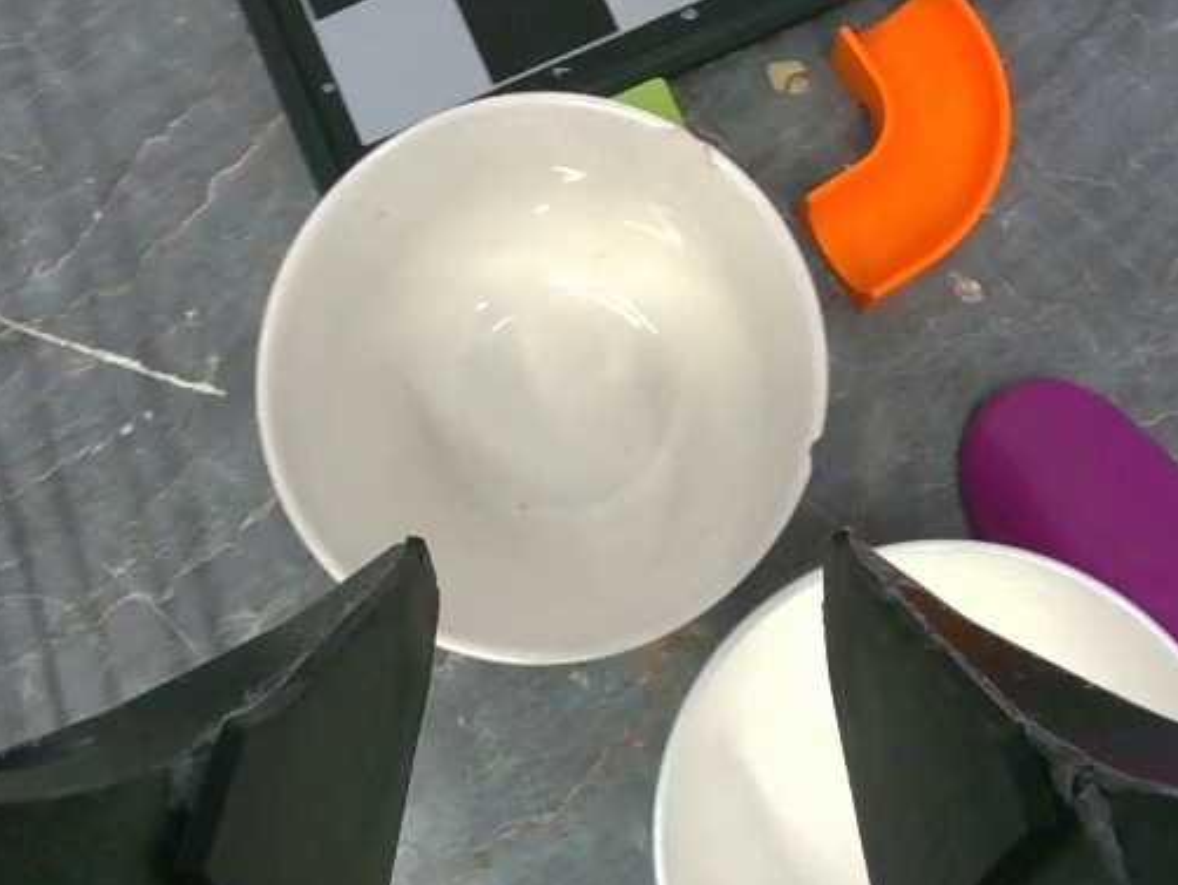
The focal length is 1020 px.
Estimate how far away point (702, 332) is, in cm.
23.9
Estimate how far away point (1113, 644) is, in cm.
20.3
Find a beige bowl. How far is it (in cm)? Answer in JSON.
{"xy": [540, 365], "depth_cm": 26.0}
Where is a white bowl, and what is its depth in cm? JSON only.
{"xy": [799, 801], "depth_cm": 24.9}
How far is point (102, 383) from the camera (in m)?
0.273
